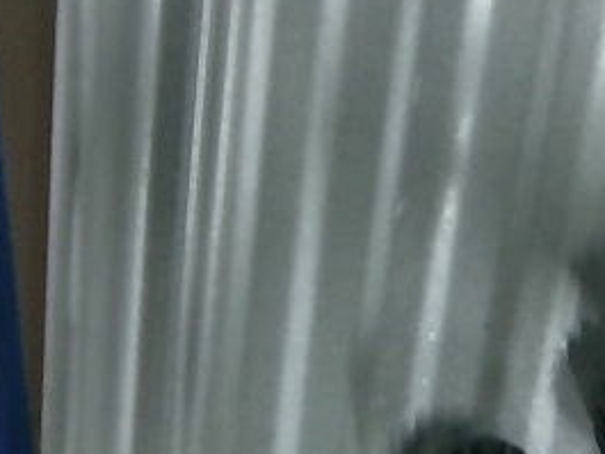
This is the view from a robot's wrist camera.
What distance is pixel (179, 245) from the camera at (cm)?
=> Maybe 16.2 cm.
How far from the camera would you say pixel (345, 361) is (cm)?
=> Close to 16.7 cm.
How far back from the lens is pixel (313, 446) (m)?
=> It's 0.173 m away.
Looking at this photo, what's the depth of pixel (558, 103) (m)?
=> The depth is 0.148 m.
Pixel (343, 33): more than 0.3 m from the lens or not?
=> Nope
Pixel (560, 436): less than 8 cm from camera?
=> Nope
